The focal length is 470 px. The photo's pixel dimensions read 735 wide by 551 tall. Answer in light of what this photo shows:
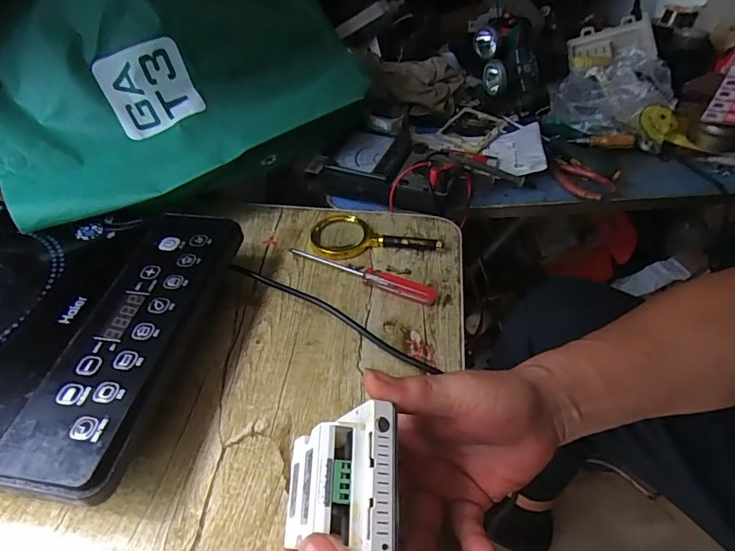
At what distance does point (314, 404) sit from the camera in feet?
1.334

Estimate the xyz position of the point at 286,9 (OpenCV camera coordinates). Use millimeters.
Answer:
(-124, -408, 723)

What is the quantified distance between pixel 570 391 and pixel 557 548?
0.576 meters

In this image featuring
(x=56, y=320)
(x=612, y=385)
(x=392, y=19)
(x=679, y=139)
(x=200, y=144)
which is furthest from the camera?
(x=392, y=19)

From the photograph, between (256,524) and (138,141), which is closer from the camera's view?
(256,524)

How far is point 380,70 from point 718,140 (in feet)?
1.650

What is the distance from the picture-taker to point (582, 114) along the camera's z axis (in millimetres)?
730

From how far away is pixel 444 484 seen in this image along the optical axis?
312 mm

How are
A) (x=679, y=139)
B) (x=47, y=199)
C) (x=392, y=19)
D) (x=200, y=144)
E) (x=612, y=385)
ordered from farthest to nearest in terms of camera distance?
(x=392, y=19) → (x=679, y=139) → (x=200, y=144) → (x=47, y=199) → (x=612, y=385)

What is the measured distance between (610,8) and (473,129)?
1.735ft

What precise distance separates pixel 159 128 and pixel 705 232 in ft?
3.281

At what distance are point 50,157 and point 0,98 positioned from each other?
0.392 feet

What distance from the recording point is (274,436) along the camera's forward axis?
38.6cm

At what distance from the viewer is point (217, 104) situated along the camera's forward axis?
65.2cm

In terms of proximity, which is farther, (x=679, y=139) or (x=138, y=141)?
(x=679, y=139)

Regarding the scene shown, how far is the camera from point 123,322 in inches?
15.48

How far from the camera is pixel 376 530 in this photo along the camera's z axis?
0.753 feet

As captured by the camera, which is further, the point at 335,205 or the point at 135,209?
the point at 335,205

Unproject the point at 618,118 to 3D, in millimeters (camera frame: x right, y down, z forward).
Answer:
(383, -240, 721)

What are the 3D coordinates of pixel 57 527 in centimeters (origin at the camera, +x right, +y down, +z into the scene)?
(-22.3, 18.2, 34.0)

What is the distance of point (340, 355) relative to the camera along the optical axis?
1.447 feet

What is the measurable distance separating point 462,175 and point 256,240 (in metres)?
0.260

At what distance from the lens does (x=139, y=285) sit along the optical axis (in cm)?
42.0
